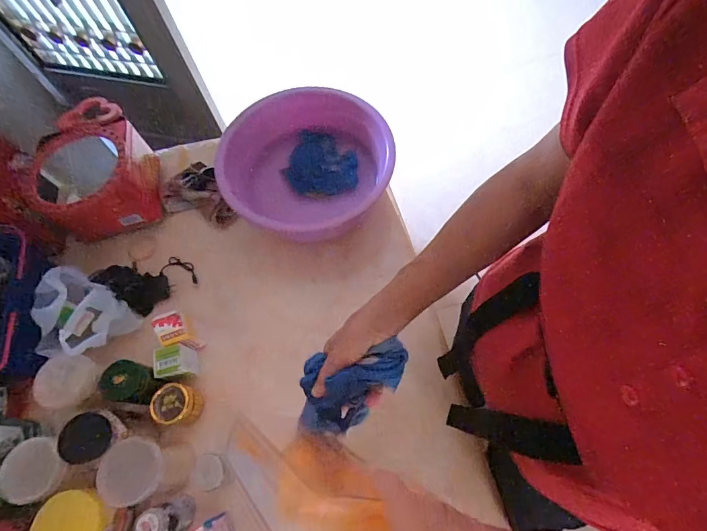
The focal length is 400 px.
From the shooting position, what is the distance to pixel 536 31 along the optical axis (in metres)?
0.913

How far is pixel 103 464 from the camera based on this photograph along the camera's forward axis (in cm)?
58.2

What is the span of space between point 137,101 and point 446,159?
94.0 cm

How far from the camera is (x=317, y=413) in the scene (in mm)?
472

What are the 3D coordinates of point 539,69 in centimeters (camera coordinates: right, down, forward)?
(49.9, -52.4, 104.4)

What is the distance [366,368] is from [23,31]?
1211mm

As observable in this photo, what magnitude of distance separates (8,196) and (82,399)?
14.62 inches

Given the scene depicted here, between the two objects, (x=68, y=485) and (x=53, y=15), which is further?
(x=53, y=15)

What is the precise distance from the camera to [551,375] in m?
0.326

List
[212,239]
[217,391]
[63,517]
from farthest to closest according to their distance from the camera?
[212,239] → [217,391] → [63,517]

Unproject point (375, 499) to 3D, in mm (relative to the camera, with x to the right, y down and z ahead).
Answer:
(17, 172, 293)

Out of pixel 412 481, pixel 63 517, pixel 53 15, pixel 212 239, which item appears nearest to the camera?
pixel 63 517

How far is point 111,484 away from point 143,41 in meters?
0.955

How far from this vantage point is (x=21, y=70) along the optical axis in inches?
43.19

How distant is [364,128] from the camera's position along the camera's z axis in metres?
0.793

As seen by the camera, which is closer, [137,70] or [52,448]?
[52,448]

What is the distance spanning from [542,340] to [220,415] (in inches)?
22.68

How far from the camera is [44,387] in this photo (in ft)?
1.931

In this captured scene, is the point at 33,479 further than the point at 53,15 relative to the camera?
No

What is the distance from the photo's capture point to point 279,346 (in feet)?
2.351

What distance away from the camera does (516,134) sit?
120.2 cm

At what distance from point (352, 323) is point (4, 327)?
669 mm

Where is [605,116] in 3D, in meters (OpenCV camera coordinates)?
(0.150, -0.089, 0.233)
